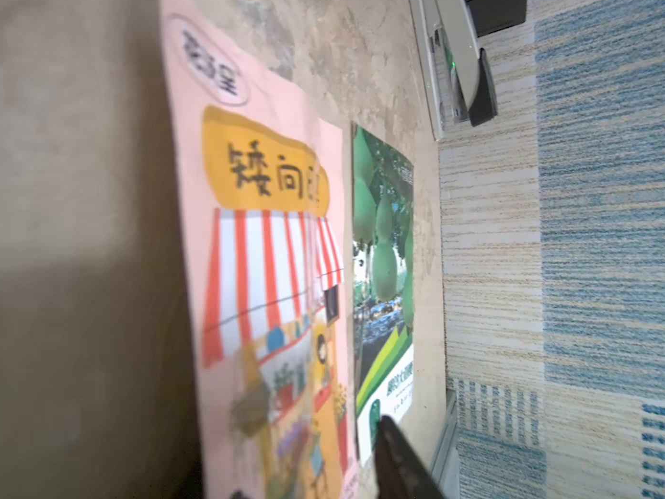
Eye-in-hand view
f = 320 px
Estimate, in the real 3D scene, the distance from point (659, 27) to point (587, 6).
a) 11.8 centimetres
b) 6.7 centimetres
b

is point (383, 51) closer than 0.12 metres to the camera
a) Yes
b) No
b

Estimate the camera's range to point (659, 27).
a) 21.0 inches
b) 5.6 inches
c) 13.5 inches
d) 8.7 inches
c

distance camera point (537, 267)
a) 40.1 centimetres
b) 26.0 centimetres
a

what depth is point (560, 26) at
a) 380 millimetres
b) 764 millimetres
a

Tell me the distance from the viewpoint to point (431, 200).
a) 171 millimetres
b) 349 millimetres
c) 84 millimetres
b

